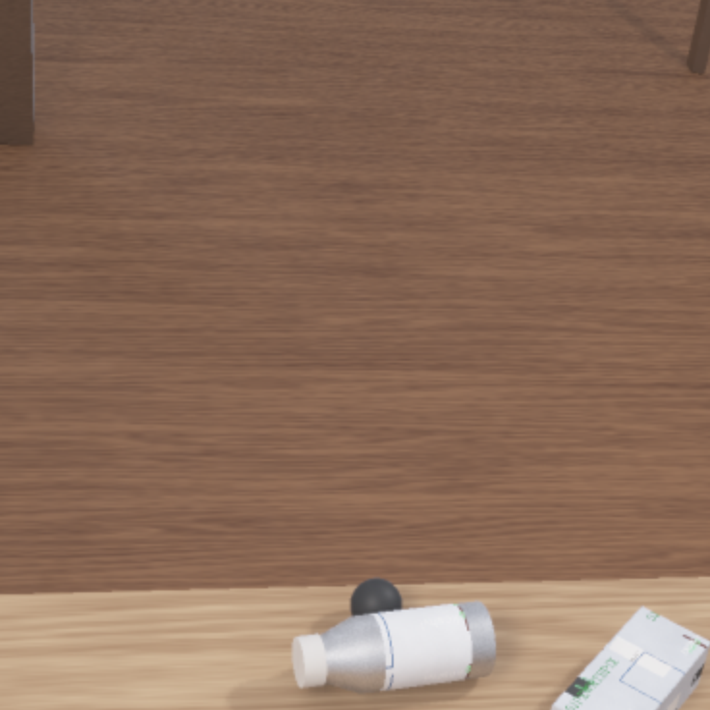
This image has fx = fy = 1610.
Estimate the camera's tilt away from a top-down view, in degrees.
about 57°
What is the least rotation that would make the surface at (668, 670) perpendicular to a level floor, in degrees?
about 89°
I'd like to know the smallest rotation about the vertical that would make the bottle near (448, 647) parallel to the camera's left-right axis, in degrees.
about 15°
